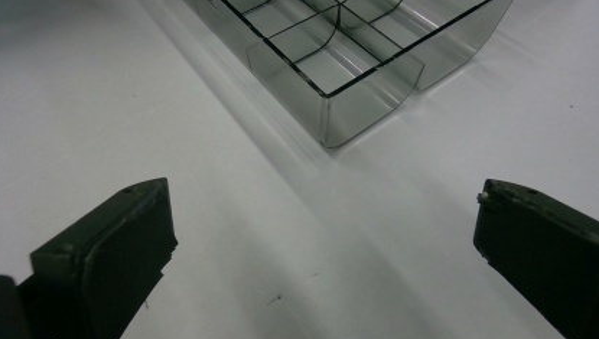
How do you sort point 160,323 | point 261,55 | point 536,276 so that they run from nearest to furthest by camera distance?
point 536,276 < point 160,323 < point 261,55

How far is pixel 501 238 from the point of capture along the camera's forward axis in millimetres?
80

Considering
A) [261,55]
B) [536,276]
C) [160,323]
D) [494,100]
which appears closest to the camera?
[536,276]

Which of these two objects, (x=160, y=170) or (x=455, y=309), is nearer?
(x=455, y=309)

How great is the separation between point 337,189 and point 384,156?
3.0cm

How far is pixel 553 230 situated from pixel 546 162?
0.354 feet

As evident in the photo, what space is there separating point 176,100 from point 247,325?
12.3 cm

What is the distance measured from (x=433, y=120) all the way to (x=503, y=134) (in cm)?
3.4

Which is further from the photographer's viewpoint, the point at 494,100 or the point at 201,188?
the point at 494,100

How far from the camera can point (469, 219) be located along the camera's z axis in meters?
0.137

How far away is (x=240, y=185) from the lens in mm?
148

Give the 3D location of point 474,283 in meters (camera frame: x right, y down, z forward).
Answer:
(0.069, 0.045, 0.124)

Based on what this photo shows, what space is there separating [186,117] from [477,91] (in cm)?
15.9

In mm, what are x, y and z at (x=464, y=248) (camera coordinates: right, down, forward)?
(69, 33, 131)

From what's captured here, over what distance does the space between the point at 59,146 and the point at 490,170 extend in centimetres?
21.6

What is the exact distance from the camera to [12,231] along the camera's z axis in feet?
0.458

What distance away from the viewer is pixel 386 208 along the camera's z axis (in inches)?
5.54

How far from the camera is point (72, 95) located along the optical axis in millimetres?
178

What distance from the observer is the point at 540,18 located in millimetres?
200

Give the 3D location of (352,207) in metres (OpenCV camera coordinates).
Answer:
(0.024, 0.017, 0.141)

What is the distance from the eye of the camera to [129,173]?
0.153 meters

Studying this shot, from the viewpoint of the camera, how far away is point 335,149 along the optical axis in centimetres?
15.6

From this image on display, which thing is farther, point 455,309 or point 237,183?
point 237,183
